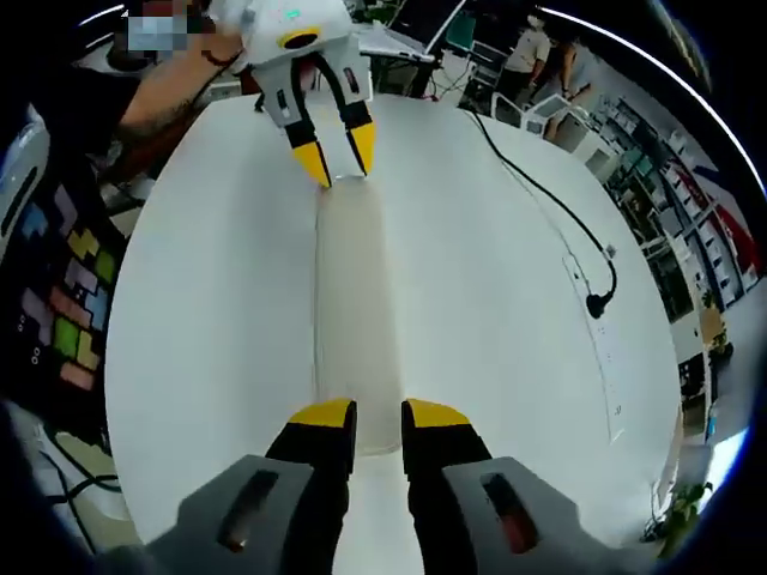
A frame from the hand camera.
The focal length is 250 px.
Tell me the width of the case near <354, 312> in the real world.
roughly 5.3 cm
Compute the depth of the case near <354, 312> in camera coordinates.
roughly 16.5 cm
